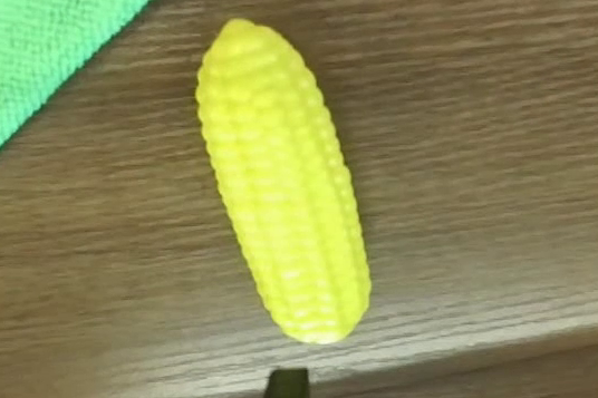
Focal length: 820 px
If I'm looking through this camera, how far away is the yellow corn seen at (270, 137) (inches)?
Seen from the camera, the yellow corn seen at (270, 137) lies at a depth of 8.0 in.
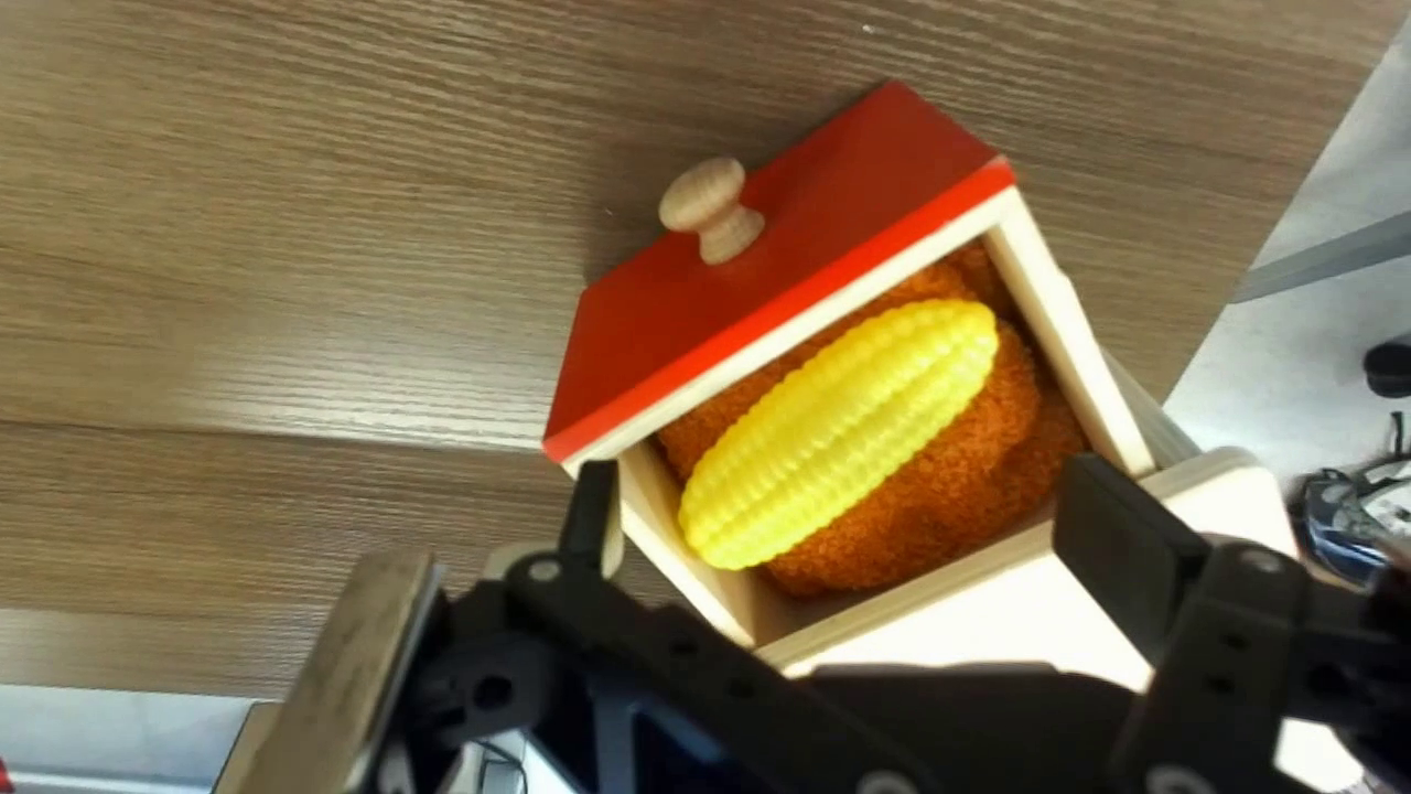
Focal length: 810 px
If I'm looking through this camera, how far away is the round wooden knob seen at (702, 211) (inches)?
Seen from the camera, the round wooden knob seen at (702, 211) lies at a depth of 8.0 in.
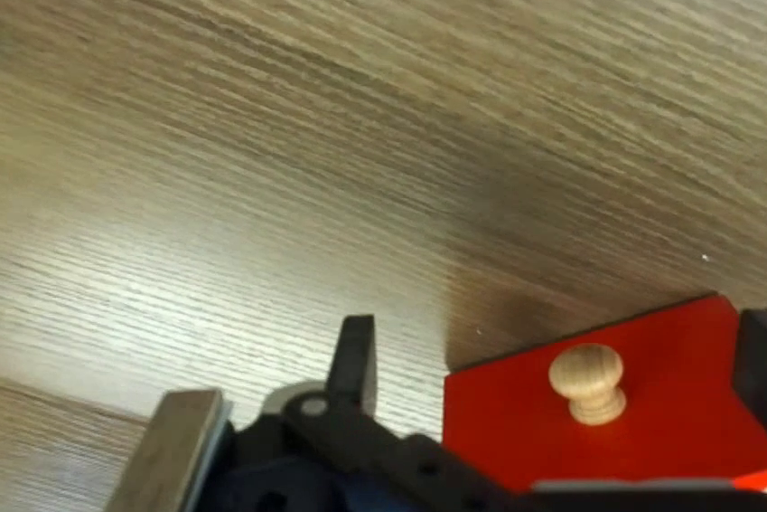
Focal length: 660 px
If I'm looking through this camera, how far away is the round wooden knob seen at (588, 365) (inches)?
Seen from the camera, the round wooden knob seen at (588, 365) lies at a depth of 8.5 in.
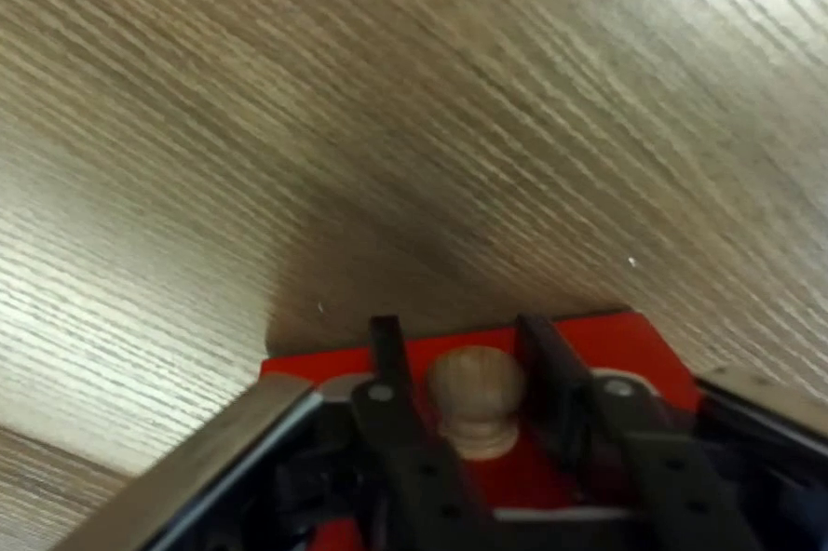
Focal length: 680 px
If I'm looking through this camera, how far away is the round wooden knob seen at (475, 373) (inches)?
Seen from the camera, the round wooden knob seen at (475, 373) lies at a depth of 6.4 in.
